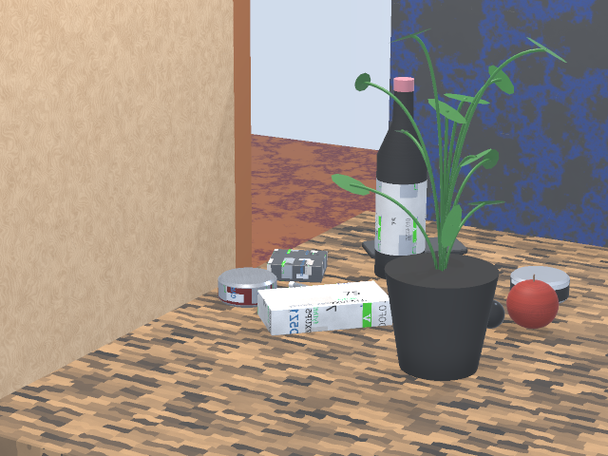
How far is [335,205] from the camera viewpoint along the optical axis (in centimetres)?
597.5

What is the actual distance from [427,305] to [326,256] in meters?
0.47

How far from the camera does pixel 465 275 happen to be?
164.3 cm

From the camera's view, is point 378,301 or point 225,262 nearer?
point 378,301

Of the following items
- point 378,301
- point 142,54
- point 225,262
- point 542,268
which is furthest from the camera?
point 225,262

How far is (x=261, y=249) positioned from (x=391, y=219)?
3362 millimetres

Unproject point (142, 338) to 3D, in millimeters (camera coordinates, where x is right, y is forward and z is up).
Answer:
(-214, 1784, -147)

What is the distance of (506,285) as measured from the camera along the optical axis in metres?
2.00

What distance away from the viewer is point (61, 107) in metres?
2.06

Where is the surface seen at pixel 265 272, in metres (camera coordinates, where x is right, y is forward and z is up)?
(-0.056, 1.945, -0.064)

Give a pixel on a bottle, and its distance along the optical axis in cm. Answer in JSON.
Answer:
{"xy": [400, 184], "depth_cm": 197.6}

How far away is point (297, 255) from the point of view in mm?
2054

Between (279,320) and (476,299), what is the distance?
30.2 cm

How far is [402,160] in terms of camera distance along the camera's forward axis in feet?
6.45

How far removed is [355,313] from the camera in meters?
1.82

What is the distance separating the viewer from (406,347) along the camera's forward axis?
65.11 inches

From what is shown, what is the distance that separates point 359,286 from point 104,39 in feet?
1.97

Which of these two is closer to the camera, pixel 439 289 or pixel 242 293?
pixel 439 289
